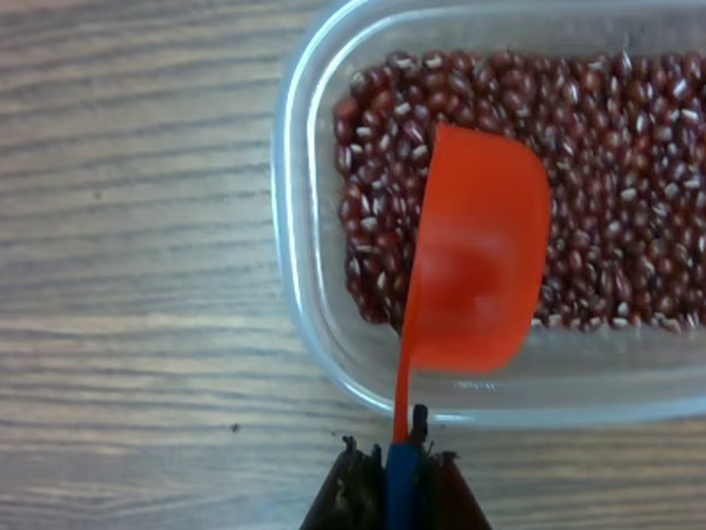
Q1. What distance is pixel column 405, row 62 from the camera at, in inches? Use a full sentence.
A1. The camera sees pixel column 405, row 62 at a depth of 6.7 in.

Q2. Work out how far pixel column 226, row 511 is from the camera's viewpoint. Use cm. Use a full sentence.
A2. Seen from the camera, pixel column 226, row 511 lies at a depth of 23.2 cm.

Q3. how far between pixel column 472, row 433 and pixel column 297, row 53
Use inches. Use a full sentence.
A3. The segment joining pixel column 472, row 433 and pixel column 297, row 53 has a length of 6.2 in.

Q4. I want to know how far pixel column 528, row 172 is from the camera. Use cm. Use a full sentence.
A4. The camera sees pixel column 528, row 172 at a depth of 12.9 cm.

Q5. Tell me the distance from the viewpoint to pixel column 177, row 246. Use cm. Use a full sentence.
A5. The distance between the lens and pixel column 177, row 246 is 22.2 cm.

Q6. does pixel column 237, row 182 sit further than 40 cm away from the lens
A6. no

